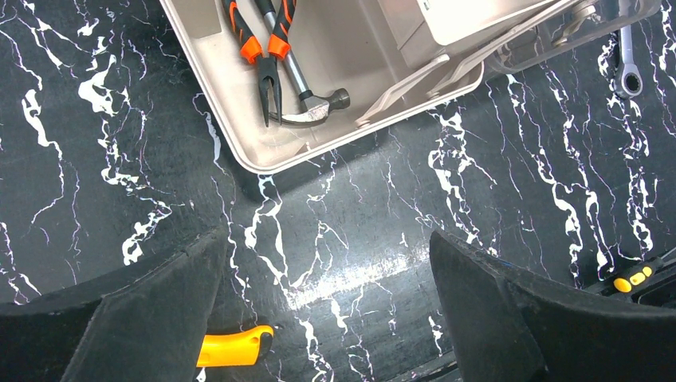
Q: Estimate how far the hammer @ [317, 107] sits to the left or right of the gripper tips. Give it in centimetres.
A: left: 1.2
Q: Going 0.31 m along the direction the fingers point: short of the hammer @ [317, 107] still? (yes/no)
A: No.
